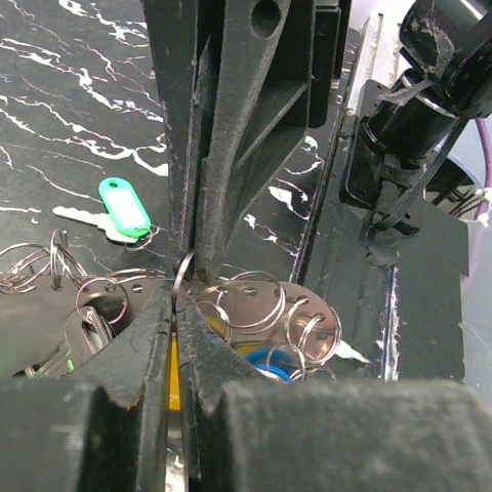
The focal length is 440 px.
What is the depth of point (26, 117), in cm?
30.3
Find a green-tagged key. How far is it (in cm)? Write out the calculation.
Location: (126, 210)
Opposite edges: (109, 214), (139, 200)
Apparent size = √((139 − 109)² + (214 − 200)²) = 33 px
Real size ≈ 2.2 cm
Depth = focal length × real size / apparent size = 440 × 2.2 / 33 = 29.3 cm
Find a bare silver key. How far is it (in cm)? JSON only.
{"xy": [96, 219], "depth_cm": 27.0}
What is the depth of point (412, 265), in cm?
32.8
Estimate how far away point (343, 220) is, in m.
0.341
